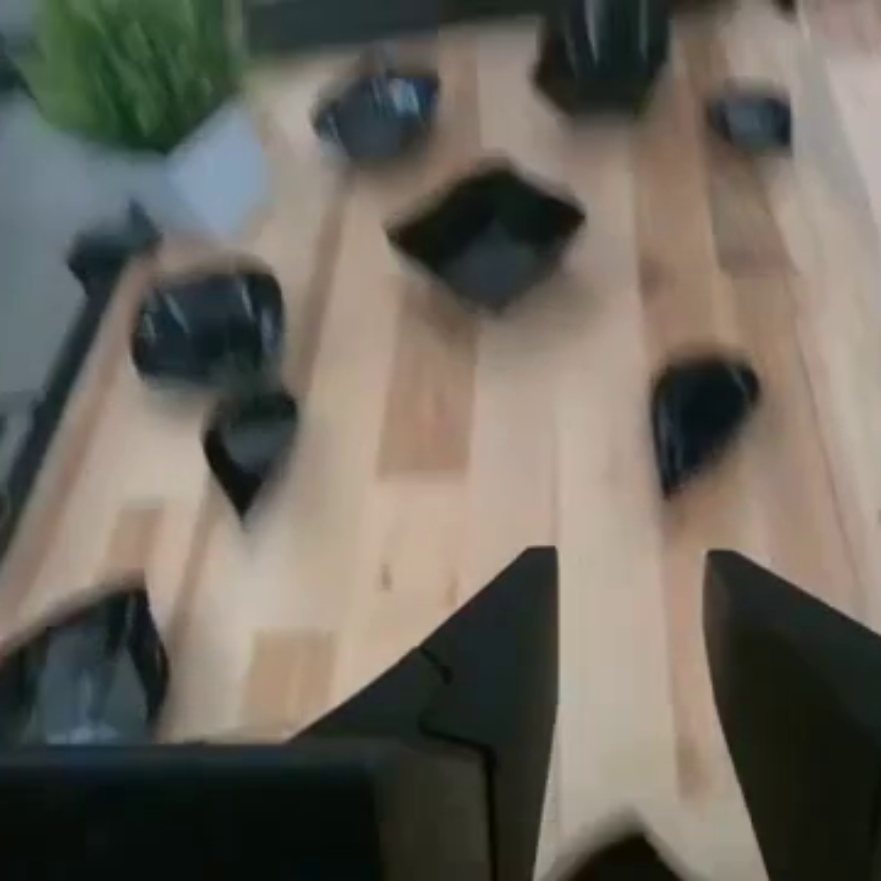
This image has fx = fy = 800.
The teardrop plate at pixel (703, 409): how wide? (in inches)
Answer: 1.7 inches.
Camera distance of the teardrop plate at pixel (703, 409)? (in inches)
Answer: 14.4 inches.
